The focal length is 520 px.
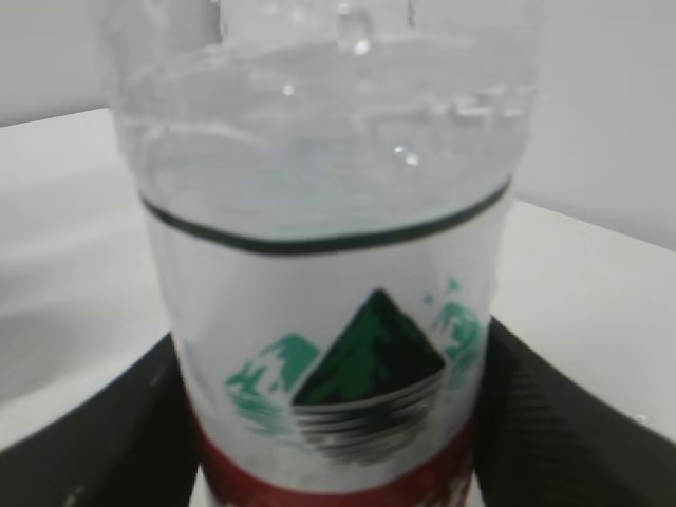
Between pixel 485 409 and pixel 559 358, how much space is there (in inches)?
5.30

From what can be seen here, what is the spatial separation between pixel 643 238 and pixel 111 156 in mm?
455

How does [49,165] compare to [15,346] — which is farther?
[49,165]

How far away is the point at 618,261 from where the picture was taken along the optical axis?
283mm

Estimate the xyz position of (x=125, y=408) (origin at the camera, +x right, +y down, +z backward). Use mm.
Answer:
(-33, 26, -79)

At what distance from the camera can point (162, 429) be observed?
0.281 feet

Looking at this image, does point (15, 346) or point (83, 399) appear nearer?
point (83, 399)

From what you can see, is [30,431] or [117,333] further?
[117,333]

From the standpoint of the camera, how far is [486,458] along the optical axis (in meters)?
0.100

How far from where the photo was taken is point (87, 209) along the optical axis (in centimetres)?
39.2

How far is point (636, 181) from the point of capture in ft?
1.054

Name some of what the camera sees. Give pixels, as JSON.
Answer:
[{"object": "clear water", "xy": [316, 180]}]

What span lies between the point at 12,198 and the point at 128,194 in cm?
9.6

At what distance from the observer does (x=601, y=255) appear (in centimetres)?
29.0

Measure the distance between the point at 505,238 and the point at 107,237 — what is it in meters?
0.257

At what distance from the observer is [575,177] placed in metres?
0.352

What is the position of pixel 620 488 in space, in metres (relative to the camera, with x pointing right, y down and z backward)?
(0.031, 0.028, -0.058)

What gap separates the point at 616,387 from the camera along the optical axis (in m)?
0.201
